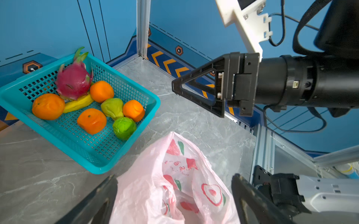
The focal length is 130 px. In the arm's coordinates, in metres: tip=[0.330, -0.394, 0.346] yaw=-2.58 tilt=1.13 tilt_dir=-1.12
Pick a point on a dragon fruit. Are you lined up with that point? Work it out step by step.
Dragon fruit: at (73, 81)
Going straight down, the gripper lands at: (155, 197)
Error right in the image ≈ -0.259 m
Error up in the image ≈ 0.279 m
Image right, in the arm's axes = (cos(yaw), sin(yaw)) = (cos(-2.58), sin(-2.58)) = (-0.846, -0.533)
Image up, in the arm's axes = (-sin(yaw), cos(yaw)) = (0.533, -0.846)
Move = error right × image right + error up × image up = -0.259 × (-0.846, -0.533) + 0.279 × (0.533, -0.846) = (0.368, -0.098) m
New position = tip + move = (0.330, -0.394) + (0.368, -0.098) = (0.698, -0.492) m
Length of the move = √(0.368² + (-0.098)²) = 0.381 m
Lined up (within 0.02 m)? 0.381 ≥ 0.02, so no
